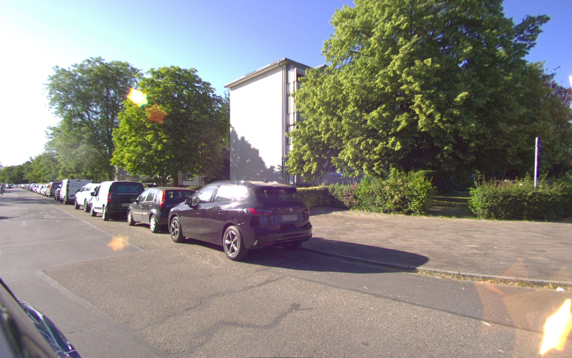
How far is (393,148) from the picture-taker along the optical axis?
13.9 meters

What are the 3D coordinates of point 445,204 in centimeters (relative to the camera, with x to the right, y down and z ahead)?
(904, 141, 1642)

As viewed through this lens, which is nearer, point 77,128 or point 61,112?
point 61,112

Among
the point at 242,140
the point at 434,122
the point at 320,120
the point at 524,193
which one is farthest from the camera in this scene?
the point at 242,140

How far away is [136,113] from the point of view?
74.5 ft

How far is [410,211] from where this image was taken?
12913mm

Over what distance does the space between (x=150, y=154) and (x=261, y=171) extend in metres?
10.8

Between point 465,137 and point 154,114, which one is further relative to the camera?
point 154,114

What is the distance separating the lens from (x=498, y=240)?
7.45 meters

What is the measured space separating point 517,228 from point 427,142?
6.00m

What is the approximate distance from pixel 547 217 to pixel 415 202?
4.48 metres

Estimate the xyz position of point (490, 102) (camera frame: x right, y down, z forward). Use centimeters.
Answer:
(1055, -372, 1501)

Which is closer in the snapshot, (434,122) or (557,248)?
(557,248)

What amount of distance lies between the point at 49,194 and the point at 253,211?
129ft

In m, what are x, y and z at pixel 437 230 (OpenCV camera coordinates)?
(4.62, 1.52, 8.82)

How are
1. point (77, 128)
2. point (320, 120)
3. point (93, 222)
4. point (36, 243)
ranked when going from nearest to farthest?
point (36, 243)
point (93, 222)
point (320, 120)
point (77, 128)

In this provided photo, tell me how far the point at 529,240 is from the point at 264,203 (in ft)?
22.4

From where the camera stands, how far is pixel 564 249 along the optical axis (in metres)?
6.44

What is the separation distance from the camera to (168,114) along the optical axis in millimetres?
22575

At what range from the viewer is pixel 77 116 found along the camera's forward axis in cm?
4577

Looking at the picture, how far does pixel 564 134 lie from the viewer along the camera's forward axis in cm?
1404

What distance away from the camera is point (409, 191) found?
12.8 m

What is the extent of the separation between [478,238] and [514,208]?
5.46 meters
